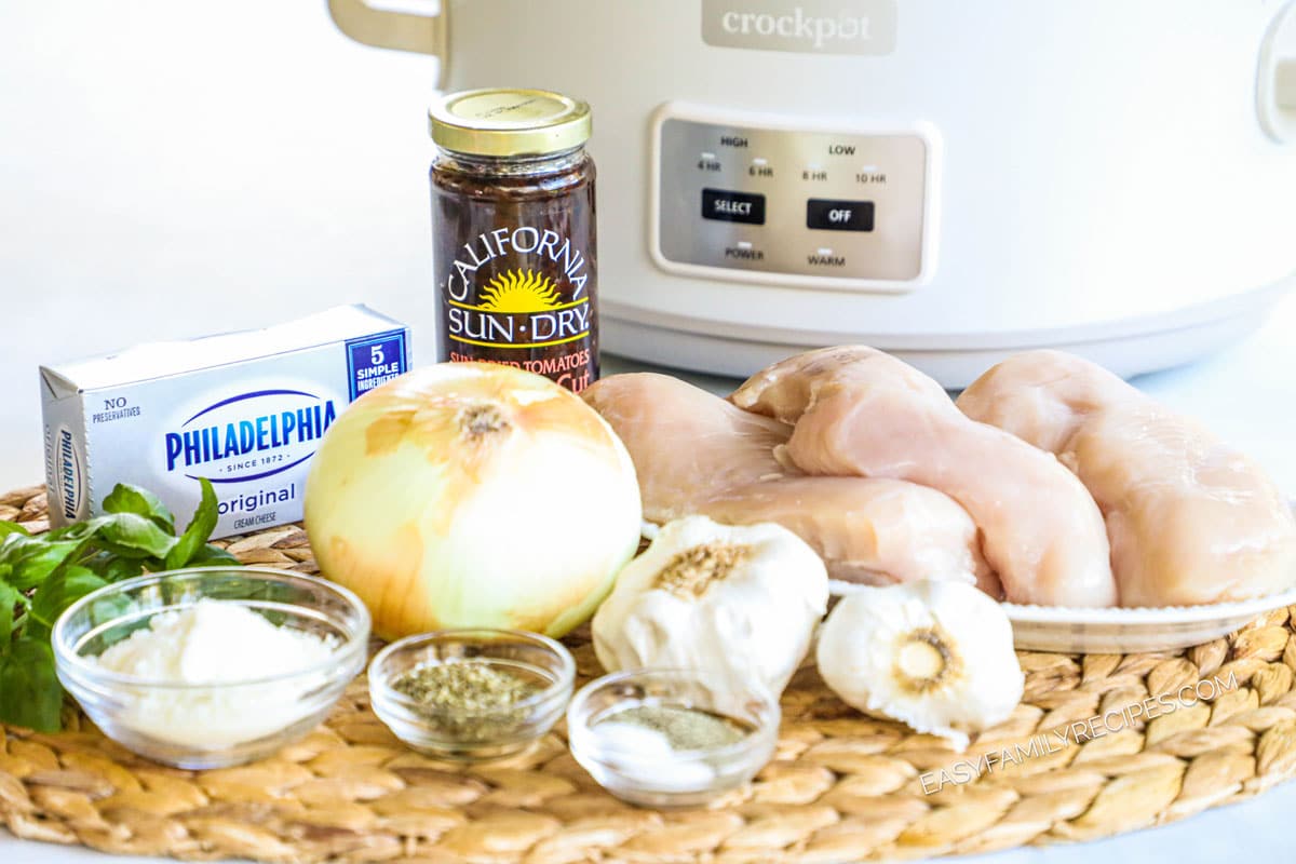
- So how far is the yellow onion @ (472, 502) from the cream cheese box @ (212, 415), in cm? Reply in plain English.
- Going straight from the yellow onion @ (472, 502) to the cream cheese box @ (212, 415) covers 14.6cm.
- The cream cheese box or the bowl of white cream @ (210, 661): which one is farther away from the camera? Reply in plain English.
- For the cream cheese box versus the bowl of white cream @ (210, 661), the deeper object is the cream cheese box.
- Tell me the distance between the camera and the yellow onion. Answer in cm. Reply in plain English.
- The z-distance from the camera to the yellow onion is 86.5cm.
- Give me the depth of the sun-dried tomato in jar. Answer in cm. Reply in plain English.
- The range from the camera to the sun-dried tomato in jar is 98.4cm.
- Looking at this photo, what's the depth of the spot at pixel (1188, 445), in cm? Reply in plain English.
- Along the camera's viewing axis, the spot at pixel (1188, 445) is 92.6cm out.
